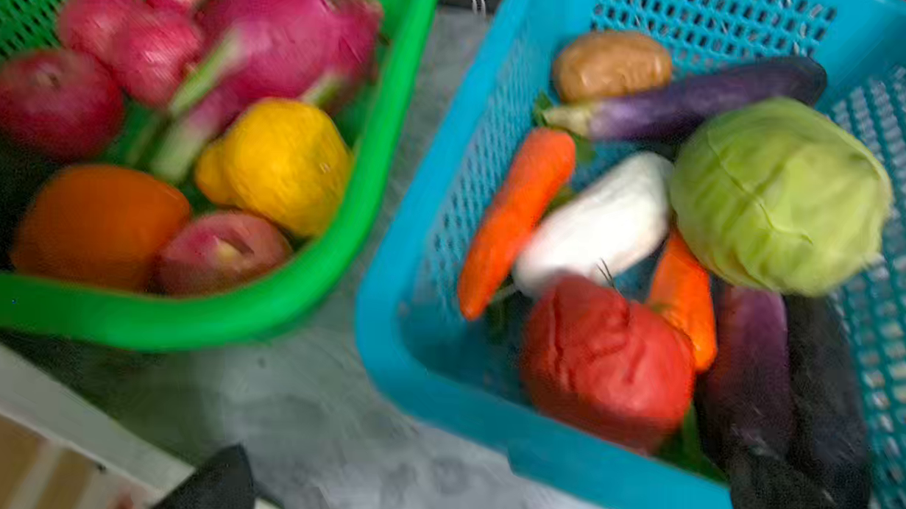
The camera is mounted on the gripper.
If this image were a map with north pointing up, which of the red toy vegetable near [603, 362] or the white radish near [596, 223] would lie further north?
the white radish
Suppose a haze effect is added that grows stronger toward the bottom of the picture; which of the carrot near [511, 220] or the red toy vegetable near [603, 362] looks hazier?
the red toy vegetable
